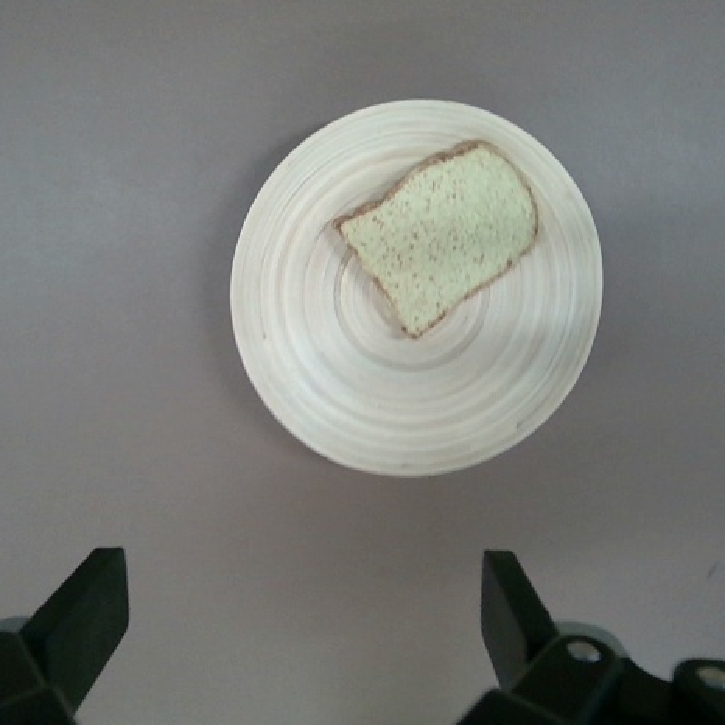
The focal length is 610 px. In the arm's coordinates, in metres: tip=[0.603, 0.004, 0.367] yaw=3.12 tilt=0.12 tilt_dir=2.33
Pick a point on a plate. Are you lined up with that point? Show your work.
Plate: at (307, 367)
Spot straight below the gripper: (295, 362)
Offset right in the image ≈ 0.010 m
Offset up in the image ≈ -0.005 m
Image right, in the arm's axes = (cos(yaw), sin(yaw)) = (cos(3.12), sin(3.12)) = (-1.000, 0.022)
Image up, in the arm's axes = (-sin(yaw), cos(yaw)) = (-0.022, -1.000)
Move = offset right × image right + offset up × image up = 0.010 × (-1.000, 0.022) + (-0.005) × (-0.022, -1.000) = (-0.010, 0.005) m
Target = tip + move = (0.603, 0.004) + (-0.010, 0.005) = (0.593, 0.009) m
Length of the move = √((-0.010)² + 0.005²) = 0.011 m
Lined up (within 0.02 m)? 0.011 < 0.02, so yes
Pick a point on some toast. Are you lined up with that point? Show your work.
Toast: at (439, 235)
Spot straight below the gripper: (295, 362)
Offset right in the image ≈ 0.120 m
Offset up in the image ≈ 0.102 m
Image right, in the arm's axes = (cos(yaw), sin(yaw)) = (cos(3.12), sin(3.12)) = (-1.000, 0.022)
Image up, in the arm's axes = (-sin(yaw), cos(yaw)) = (-0.022, -1.000)
Move = offset right × image right + offset up × image up = 0.120 × (-1.000, 0.022) + 0.102 × (-0.022, -1.000) = (-0.122, -0.099) m
Target = tip + move = (0.603, 0.004) + (-0.122, -0.099) = (0.481, -0.095) m
Length of the move = √((-0.122)² + (-0.099)²) = 0.157 m
Lined up (within 0.02 m)? 0.157 ≥ 0.02, so no
